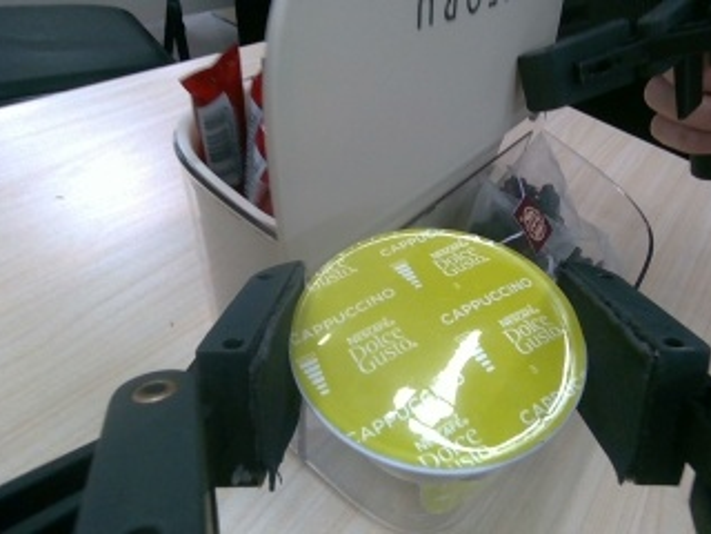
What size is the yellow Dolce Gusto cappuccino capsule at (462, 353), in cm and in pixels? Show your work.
Real size ≈ 4.6 cm
Edges: (292, 353), (585, 353)
Apparent size = 585 - 292 = 293 px
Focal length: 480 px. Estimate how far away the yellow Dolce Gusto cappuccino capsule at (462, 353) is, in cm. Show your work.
Depth = focal length · real size / apparent size = 480 · 4.6 / 293 = 7.5 cm
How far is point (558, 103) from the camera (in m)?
0.20
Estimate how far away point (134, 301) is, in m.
0.28
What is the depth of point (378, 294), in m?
0.08
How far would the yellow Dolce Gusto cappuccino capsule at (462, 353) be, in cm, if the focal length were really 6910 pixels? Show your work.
Depth = focal length · real size / apparent size = 6910 · 4.6 / 293 = 108.5 cm
